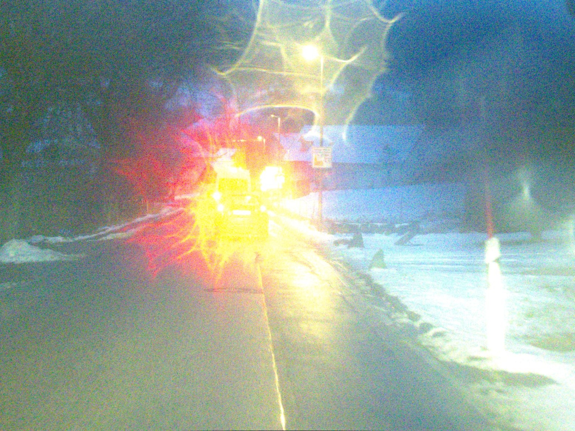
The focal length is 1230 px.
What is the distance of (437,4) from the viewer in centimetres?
1145

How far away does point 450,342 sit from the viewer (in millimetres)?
12740

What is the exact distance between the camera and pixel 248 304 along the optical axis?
1696 centimetres

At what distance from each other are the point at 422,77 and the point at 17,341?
17.4 ft

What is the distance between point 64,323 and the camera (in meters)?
14.9

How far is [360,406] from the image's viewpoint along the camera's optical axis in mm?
9108

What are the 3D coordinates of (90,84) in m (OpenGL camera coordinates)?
(-4.96, 3.28, -31.02)

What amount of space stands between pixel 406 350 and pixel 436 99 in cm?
259

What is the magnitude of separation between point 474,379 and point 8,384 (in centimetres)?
414

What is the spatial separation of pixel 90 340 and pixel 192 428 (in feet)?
15.6

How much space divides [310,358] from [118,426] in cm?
369

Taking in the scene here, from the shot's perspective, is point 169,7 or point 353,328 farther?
point 169,7

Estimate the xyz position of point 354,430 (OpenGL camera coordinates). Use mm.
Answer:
(450, -1431, -8247)

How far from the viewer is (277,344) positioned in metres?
12.6

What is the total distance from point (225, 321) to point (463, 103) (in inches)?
186

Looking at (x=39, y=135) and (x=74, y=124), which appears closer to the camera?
(x=39, y=135)

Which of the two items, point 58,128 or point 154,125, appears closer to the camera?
point 58,128

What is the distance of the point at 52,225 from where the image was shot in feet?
144

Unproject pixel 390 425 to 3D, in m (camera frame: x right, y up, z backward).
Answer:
(0.71, -1.43, -8.45)

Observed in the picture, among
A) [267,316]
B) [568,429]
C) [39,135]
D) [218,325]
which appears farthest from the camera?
[39,135]

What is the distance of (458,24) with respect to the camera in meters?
11.3

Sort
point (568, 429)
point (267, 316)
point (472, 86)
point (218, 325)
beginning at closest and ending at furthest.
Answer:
point (568, 429), point (472, 86), point (218, 325), point (267, 316)

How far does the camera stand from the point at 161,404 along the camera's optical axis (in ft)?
29.7
